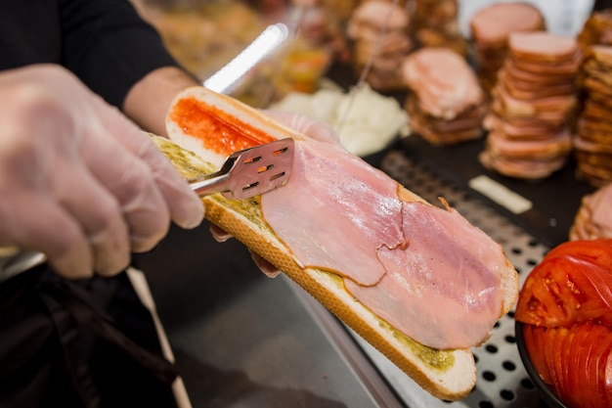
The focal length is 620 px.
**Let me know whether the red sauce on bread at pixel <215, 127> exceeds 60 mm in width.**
no

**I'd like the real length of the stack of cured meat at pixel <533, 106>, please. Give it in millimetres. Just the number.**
155

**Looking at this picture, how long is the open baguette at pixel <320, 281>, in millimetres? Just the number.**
279

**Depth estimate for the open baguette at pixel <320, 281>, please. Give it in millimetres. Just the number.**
425

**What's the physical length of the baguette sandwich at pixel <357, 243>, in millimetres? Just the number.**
271

